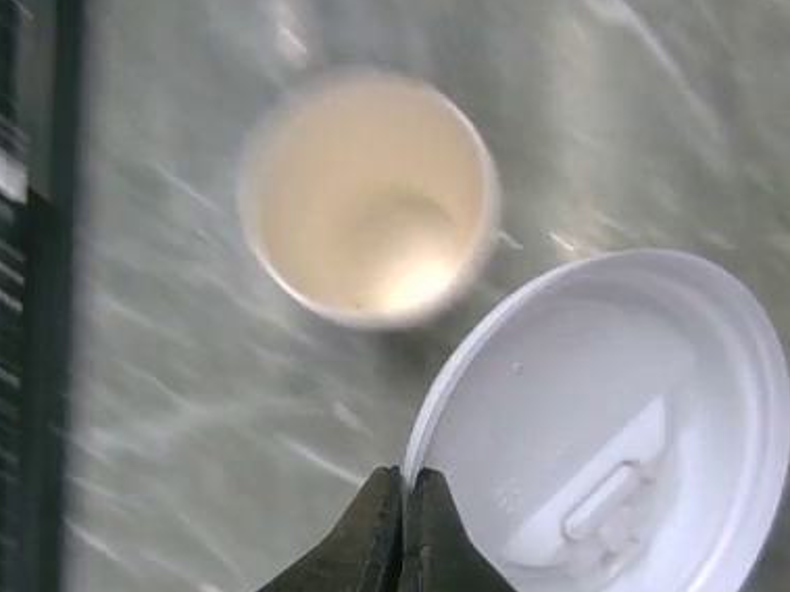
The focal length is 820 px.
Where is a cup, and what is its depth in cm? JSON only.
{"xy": [369, 176], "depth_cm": 32.0}
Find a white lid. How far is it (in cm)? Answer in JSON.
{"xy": [605, 426], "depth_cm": 17.0}
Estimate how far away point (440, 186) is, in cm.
33.3
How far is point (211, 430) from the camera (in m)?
0.398
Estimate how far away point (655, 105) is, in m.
0.392
